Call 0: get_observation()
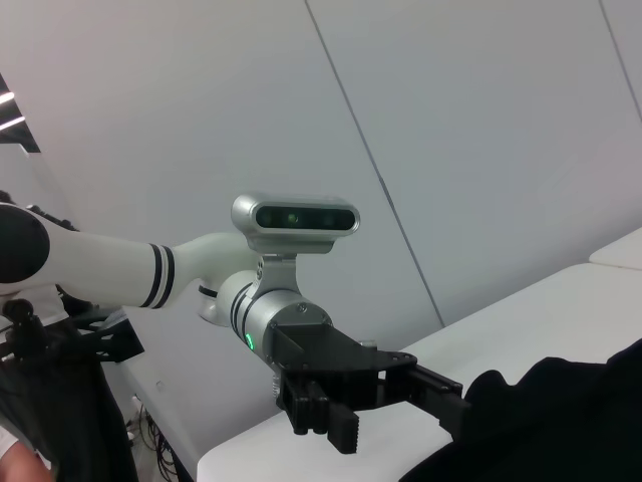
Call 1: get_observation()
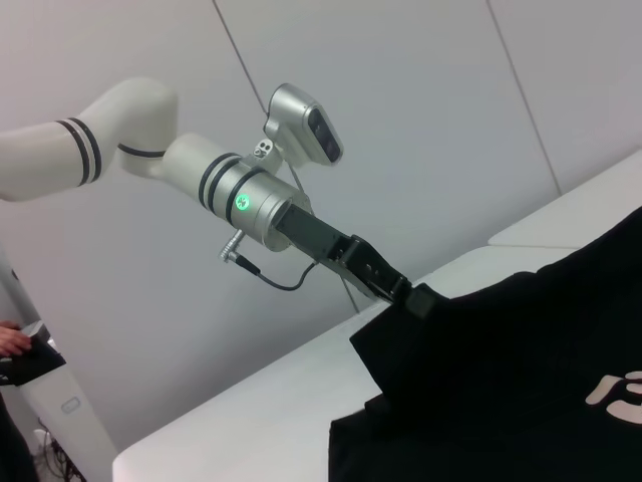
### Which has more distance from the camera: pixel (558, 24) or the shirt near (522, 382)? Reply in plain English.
Pixel (558, 24), by depth.

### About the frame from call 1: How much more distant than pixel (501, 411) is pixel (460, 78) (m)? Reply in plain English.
About 0.499 m further away.

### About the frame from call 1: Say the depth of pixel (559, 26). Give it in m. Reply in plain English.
It's about 0.998 m away.

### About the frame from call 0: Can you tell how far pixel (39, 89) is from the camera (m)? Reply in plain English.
It's roughly 0.791 m from the lens.

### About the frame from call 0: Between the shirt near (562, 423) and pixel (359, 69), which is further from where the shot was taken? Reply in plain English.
Looks like pixel (359, 69).

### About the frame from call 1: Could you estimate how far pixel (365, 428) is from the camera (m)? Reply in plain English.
The depth is 0.515 m.

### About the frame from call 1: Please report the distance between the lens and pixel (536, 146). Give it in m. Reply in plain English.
Roughly 1.006 m from the viewpoint.

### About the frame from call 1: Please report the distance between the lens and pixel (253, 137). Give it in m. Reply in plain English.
Maybe 0.878 m.

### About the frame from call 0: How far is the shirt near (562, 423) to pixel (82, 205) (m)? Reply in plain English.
It's about 0.639 m.

